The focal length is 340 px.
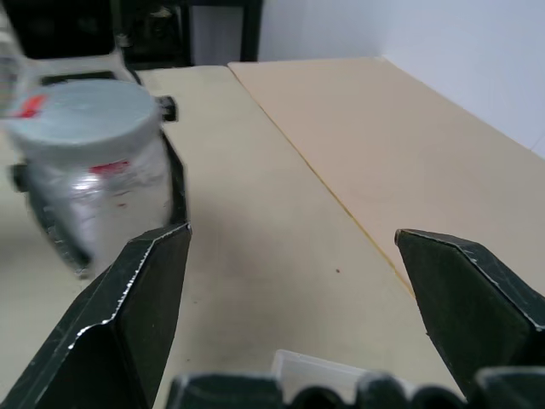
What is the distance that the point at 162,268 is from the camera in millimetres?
76

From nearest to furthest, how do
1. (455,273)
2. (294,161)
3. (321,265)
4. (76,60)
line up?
1. (455,273)
2. (76,60)
3. (321,265)
4. (294,161)

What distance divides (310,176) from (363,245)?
0.118m

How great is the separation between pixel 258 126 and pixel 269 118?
0.105ft

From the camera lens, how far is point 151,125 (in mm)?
116

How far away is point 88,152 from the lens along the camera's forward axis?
103 millimetres

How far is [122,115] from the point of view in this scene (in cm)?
11.3

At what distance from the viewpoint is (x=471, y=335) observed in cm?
7.0

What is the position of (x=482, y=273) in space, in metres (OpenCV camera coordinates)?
(0.042, 0.013, 0.067)

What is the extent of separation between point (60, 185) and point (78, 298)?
0.061m

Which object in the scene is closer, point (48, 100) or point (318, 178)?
point (48, 100)

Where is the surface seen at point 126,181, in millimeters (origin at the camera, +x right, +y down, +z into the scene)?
(-48, -9, 113)

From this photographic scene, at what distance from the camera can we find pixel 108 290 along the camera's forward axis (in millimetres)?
62

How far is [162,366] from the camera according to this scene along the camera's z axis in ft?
0.247

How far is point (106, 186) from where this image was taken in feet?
0.363

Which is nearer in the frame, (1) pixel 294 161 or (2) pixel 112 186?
(2) pixel 112 186

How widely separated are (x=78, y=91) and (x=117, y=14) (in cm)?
4.7

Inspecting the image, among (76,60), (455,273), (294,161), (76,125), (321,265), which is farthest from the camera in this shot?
(294,161)

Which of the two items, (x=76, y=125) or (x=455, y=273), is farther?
(x=76, y=125)

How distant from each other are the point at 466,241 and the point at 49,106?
131mm

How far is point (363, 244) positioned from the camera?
34.5cm

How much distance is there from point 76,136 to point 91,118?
12mm

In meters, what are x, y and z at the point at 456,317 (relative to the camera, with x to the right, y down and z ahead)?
(0.041, 0.024, 0.074)
